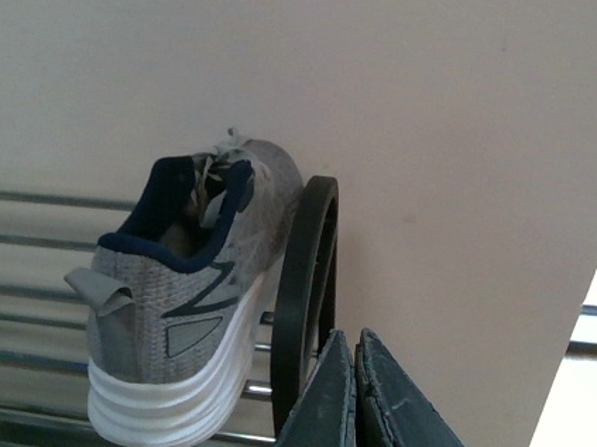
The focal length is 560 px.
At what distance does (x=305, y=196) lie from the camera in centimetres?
37.4

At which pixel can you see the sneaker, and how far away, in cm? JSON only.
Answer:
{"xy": [188, 291], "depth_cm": 26.4}

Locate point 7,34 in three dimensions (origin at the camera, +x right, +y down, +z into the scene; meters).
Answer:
(-0.232, -0.151, 0.449)

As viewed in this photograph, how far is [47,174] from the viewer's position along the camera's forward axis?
51.7 centimetres

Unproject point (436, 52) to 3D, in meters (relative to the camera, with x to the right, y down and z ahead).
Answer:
(0.101, -0.125, 0.408)

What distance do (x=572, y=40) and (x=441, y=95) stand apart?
0.321 ft

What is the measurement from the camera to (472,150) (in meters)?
0.448

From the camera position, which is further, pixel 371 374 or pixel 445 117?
pixel 445 117

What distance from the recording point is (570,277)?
0.509m

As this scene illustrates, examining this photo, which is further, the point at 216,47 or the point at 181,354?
the point at 216,47

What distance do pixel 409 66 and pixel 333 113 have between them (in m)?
0.068

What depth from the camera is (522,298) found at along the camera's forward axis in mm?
528

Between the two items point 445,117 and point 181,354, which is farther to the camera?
point 445,117

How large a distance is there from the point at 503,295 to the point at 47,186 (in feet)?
1.439

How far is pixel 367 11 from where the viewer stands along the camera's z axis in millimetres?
398

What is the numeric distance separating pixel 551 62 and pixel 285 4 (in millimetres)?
198

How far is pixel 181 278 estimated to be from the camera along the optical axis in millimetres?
259

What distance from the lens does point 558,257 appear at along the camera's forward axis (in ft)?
1.637
